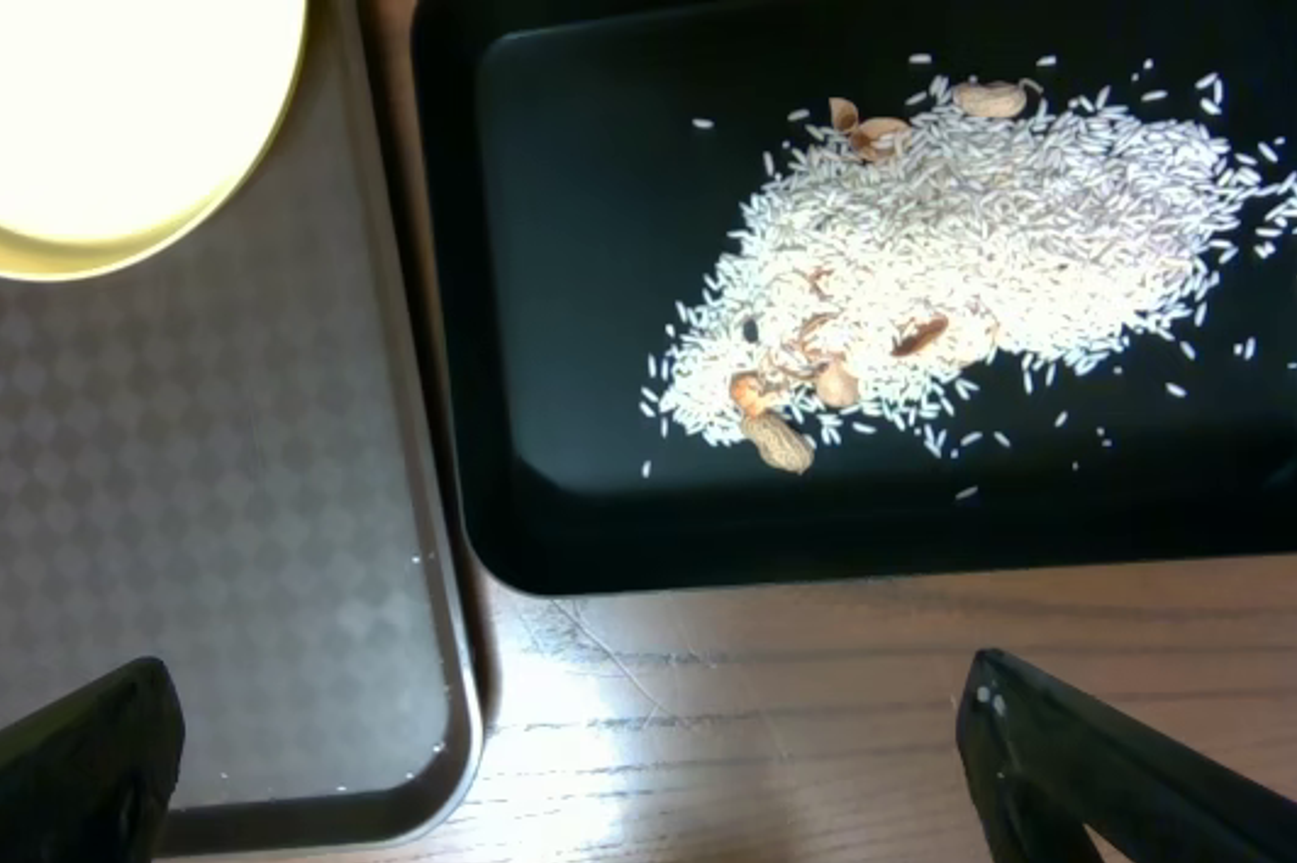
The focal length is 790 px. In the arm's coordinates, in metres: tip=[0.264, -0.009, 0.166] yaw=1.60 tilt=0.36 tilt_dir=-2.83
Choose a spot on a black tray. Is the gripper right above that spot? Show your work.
Black tray: at (561, 527)
Spot straight below the gripper: (610, 492)
Offset right in the image ≈ -0.016 m
Offset up in the image ≈ -0.013 m
Image right, in the arm's axes = (cos(yaw), sin(yaw)) = (cos(1.60), sin(1.60)) = (-0.029, 1.000)
Image up, in the arm's axes = (-sin(yaw), cos(yaw)) = (-1.000, -0.029)
Move = offset right · image right + offset up · image up = -0.016 · (-0.029, 1.000) + (-0.013) · (-1.000, -0.029) = (0.013, -0.016) m
New position = tip + move = (0.264, -0.009) + (0.013, -0.016) = (0.277, -0.025) m
Distance to move = √(0.013² + (-0.016)²) = 0.021 m
Lined up (within 0.02 m)? 0.021 ≥ 0.02, so no
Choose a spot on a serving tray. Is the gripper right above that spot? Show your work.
Serving tray: at (101, 488)
Spot straight below the gripper: (610, 492)
Offset right in the image ≈ -0.188 m
Offset up in the image ≈ -0.003 m
Image right, in the arm's axes = (cos(yaw), sin(yaw)) = (cos(1.60), sin(1.60)) = (-0.029, 1.000)
Image up, in the arm's axes = (-sin(yaw), cos(yaw)) = (-1.000, -0.029)
Move = offset right · image right + offset up · image up = -0.188 · (-0.029, 1.000) + (-0.003) · (-1.000, -0.029) = (0.008, -0.188) m
New position = tip + move = (0.264, -0.009) + (0.008, -0.188) = (0.272, -0.197) m
Distance to move = √(0.008² + (-0.188)²) = 0.188 m
Lined up (within 0.02 m)? 0.188 ≥ 0.02, so no
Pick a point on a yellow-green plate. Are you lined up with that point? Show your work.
Yellow-green plate: at (25, 110)
Spot straight below the gripper: (610, 492)
Offset right in the image ≈ -0.205 m
Offset up in the image ≈ 0.132 m
Image right, in the arm's axes = (cos(yaw), sin(yaw)) = (cos(1.60), sin(1.60)) = (-0.029, 1.000)
Image up, in the arm's axes = (-sin(yaw), cos(yaw)) = (-1.000, -0.029)
Move = offset right · image right + offset up · image up = -0.205 · (-0.029, 1.000) + 0.132 · (-1.000, -0.029) = (-0.126, -0.209) m
New position = tip + move = (0.264, -0.009) + (-0.126, -0.209) = (0.138, -0.218) m
Distance to move = √((-0.126)² + (-0.209)²) = 0.244 m
Lined up (within 0.02 m)? 0.244 ≥ 0.02, so no
